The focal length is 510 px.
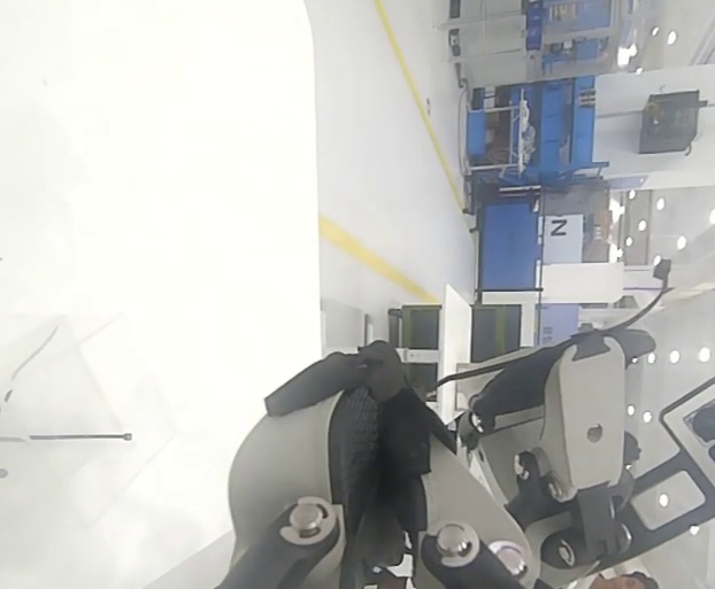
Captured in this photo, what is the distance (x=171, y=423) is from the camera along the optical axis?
41.6cm

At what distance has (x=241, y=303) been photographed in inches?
20.97

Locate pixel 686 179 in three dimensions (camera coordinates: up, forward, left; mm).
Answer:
(1033, 5147, -3224)

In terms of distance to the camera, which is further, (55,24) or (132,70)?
(132,70)

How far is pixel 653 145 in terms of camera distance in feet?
17.078

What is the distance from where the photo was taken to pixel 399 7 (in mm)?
3794

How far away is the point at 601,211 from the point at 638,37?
5.660 ft

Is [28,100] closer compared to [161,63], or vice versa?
[28,100]

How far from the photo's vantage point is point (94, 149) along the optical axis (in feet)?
1.236

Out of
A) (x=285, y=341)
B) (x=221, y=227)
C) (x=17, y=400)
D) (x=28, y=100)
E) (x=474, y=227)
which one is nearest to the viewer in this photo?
(x=17, y=400)

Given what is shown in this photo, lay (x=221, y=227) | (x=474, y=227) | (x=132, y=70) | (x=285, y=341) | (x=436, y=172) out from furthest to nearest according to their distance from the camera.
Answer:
(x=474, y=227), (x=436, y=172), (x=285, y=341), (x=221, y=227), (x=132, y=70)

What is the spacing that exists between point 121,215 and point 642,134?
19.299 feet

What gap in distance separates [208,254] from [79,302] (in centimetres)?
14.8

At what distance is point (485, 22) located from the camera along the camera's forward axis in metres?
5.342

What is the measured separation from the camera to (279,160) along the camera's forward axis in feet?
2.056

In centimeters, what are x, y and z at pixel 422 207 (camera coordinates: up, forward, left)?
(62.7, 437.8, -54.8)

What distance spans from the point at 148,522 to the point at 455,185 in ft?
18.145

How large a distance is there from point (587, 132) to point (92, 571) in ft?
20.058

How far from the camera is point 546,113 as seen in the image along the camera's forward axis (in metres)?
5.768

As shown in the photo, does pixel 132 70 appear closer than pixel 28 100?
No

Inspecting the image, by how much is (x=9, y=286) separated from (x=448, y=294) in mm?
1900

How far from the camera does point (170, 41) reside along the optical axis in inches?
18.16

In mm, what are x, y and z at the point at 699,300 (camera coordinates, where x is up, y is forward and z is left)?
(-138, 6375, -4373)
